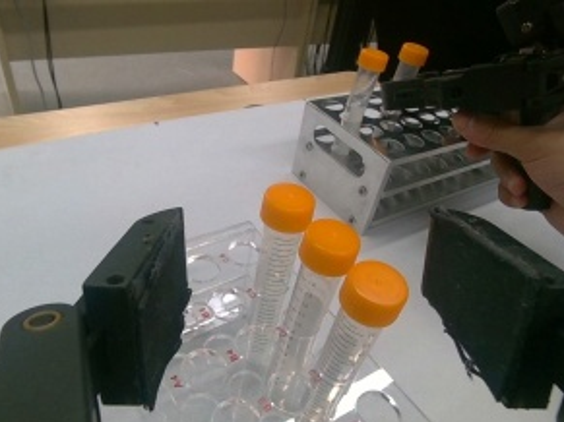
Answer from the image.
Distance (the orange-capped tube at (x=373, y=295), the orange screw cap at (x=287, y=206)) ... 49 mm
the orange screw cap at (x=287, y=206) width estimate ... 21 mm
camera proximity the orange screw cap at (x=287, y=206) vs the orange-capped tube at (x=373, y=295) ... The orange-capped tube
